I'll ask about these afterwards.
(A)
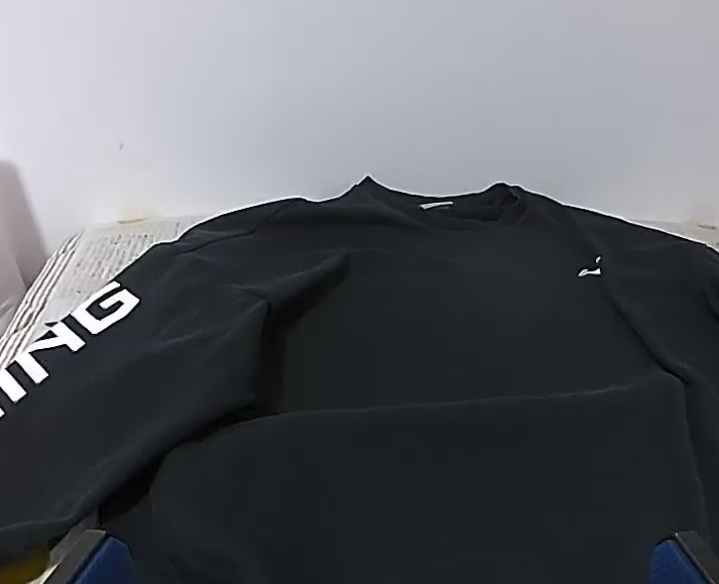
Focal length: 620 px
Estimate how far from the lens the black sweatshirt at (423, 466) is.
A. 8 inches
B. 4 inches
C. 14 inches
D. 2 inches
C.

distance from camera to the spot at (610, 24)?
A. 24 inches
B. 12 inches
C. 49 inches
A.

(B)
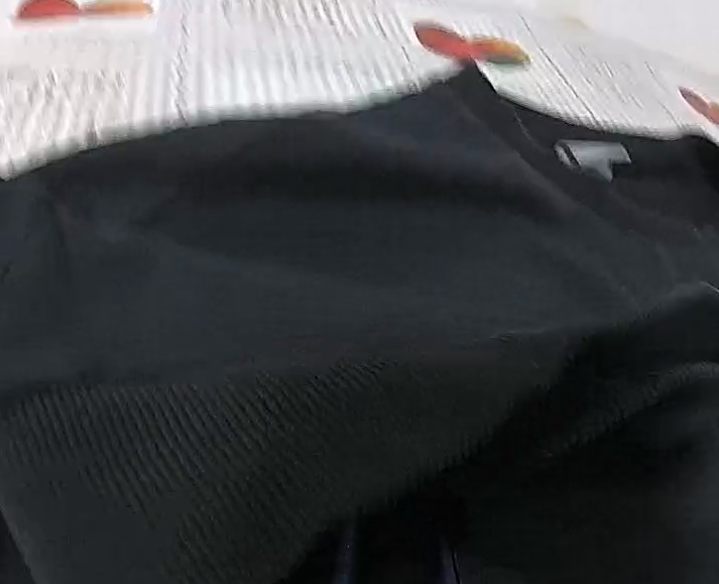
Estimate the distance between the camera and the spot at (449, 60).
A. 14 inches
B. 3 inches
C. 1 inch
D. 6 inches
A.

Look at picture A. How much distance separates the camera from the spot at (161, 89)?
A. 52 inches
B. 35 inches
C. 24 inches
C.

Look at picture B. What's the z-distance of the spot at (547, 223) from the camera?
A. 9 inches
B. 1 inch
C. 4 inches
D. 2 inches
A.

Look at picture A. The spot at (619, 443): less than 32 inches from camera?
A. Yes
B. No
A.

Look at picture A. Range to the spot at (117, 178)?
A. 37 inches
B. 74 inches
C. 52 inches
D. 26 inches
D.

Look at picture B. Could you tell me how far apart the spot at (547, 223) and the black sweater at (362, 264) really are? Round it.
3 inches

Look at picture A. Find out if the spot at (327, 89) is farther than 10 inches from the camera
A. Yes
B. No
A.

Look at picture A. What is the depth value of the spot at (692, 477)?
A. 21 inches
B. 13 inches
B.

